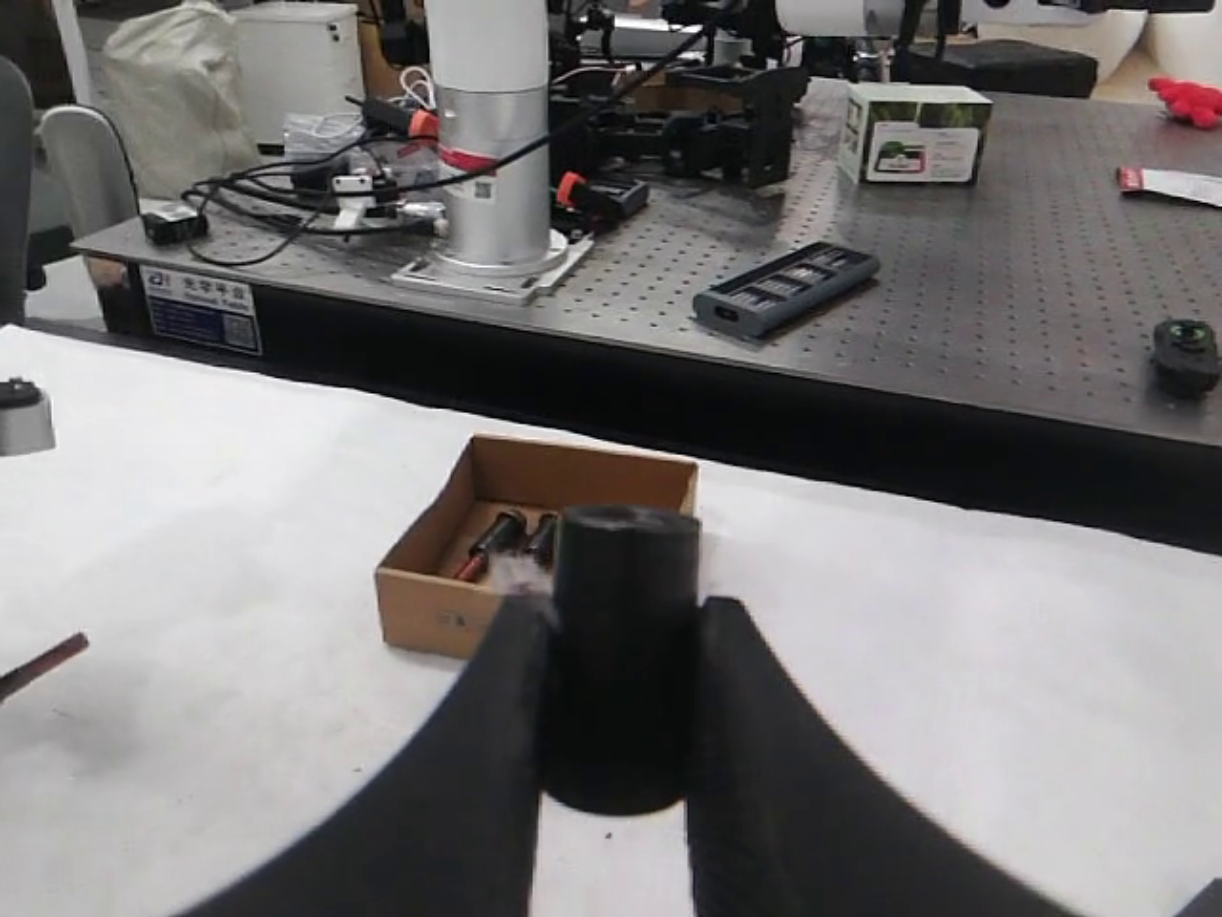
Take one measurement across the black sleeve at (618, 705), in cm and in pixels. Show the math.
Real span ≈ 3.6 cm
Edge pixels: (611, 815), (633, 504)
Span in pixels = √((633 − 611)² + (815 − 504)²) = 312 px
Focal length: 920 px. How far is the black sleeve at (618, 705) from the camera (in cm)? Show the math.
Depth = focal length × real span / span in pixels = 920 × 3.6 / 312 = 10.6 cm
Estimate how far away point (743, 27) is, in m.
1.378
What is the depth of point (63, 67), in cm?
315.9
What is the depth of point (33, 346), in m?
0.807
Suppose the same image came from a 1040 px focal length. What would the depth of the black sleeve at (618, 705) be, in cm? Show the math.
Depth = focal length × real span / span in pixels = 1040 × 3.6 / 312 = 12.0 cm
